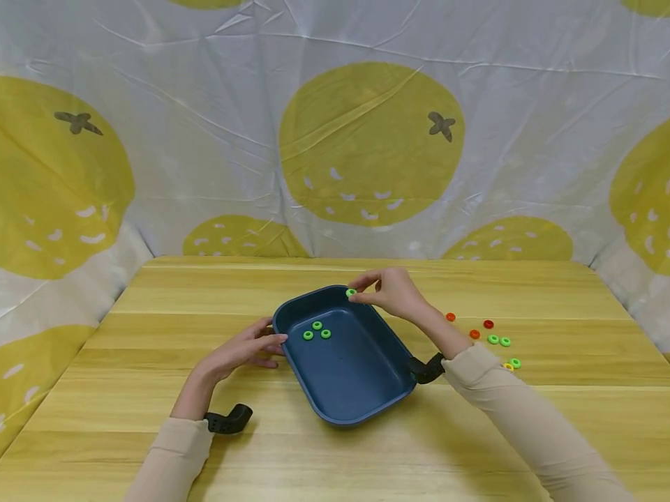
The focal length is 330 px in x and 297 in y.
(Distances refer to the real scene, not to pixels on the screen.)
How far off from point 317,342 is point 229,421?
195mm

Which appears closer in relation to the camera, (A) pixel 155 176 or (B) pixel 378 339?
(B) pixel 378 339

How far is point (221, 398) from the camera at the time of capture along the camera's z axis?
0.502 meters

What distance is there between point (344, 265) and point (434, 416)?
385 mm

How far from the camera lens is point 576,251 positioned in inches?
27.73

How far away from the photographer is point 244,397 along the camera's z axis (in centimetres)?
50.5

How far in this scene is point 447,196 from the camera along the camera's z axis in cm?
63.7

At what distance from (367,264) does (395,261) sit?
0.215ft

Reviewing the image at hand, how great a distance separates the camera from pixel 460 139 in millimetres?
558

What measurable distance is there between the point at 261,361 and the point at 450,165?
1.657 feet

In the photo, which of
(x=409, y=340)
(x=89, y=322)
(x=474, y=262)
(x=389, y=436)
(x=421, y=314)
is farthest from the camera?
(x=474, y=262)

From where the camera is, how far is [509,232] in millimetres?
687

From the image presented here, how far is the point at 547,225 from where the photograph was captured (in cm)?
67.1

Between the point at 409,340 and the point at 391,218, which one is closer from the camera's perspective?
the point at 409,340

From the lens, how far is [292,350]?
1.865 feet

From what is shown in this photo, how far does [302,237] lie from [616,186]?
0.617 meters

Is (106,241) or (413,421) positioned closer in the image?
(413,421)

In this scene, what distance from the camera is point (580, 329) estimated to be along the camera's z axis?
1.936 ft

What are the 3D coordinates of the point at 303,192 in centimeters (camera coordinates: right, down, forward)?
(-6.0, -12.4, 63.1)

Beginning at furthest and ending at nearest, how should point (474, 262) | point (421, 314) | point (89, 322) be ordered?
point (474, 262) > point (89, 322) > point (421, 314)

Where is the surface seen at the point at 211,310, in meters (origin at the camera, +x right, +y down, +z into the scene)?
(-0.235, 0.125, 0.638)

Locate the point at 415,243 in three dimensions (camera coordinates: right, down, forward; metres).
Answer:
(0.178, -0.018, 0.720)

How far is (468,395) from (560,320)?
356 mm
